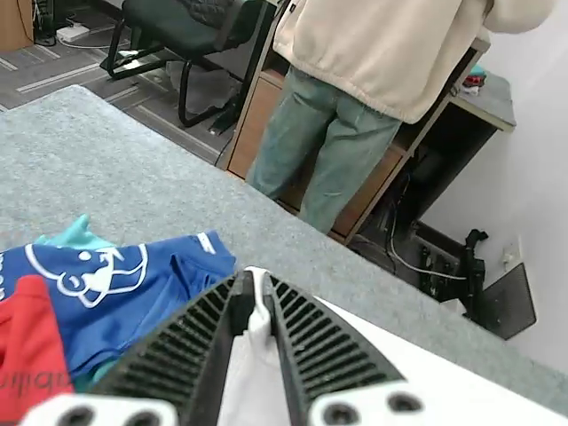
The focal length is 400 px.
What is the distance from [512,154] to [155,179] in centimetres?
149.0

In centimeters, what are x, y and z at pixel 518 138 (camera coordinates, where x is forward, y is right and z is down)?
(156.8, 93.9, -27.3)

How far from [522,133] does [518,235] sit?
394 millimetres

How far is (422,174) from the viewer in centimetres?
181.3

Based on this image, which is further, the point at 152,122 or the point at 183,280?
the point at 152,122

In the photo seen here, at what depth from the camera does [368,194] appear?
4.521 feet

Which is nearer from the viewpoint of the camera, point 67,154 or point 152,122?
point 67,154

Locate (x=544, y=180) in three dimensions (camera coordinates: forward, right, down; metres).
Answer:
(1.500, 0.994, -0.107)

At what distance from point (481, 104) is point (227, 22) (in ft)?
3.149

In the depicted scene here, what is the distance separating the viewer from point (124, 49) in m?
2.065

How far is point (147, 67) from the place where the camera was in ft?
6.793

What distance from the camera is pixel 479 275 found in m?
1.606

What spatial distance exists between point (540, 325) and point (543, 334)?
0.116ft

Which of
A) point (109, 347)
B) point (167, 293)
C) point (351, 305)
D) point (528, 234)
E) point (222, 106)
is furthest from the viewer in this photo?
point (222, 106)

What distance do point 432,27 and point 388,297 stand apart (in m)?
0.532

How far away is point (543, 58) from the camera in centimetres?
148.2

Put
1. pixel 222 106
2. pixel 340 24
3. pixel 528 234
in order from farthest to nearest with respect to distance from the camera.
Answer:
pixel 222 106, pixel 528 234, pixel 340 24

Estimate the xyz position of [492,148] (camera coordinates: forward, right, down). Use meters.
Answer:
(1.631, 0.869, -0.244)

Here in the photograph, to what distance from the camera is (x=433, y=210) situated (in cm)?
183.9

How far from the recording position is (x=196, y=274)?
470mm

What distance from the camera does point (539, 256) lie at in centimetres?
133.8

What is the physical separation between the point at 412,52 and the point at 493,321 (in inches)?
39.40

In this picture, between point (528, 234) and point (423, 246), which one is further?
point (423, 246)
